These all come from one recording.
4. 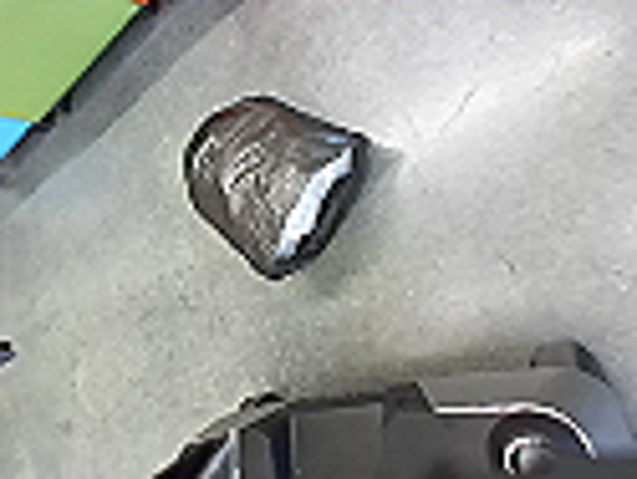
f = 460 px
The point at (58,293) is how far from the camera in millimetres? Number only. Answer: 1535
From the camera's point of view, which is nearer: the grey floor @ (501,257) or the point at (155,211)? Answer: grey floor @ (501,257)
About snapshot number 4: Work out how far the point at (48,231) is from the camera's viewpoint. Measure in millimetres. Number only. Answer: 1581
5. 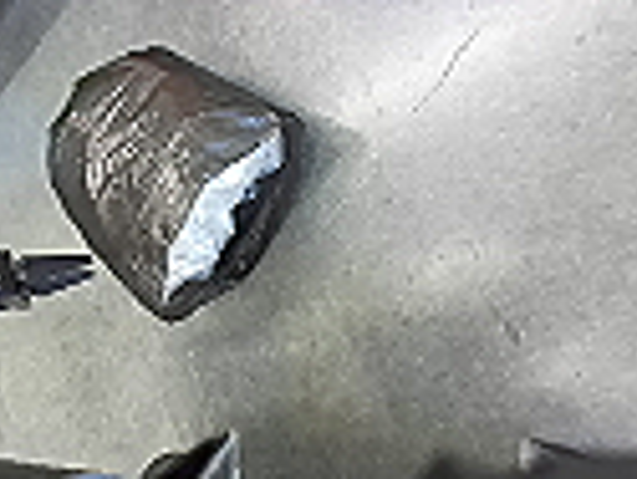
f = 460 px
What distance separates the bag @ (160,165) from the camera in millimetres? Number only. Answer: 498
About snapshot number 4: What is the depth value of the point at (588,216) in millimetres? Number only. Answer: 694
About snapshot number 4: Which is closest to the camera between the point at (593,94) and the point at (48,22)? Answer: point at (593,94)
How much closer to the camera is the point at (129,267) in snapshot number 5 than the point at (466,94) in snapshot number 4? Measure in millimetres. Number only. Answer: 247
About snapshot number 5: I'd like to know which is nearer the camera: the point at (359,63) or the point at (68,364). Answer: point at (359,63)
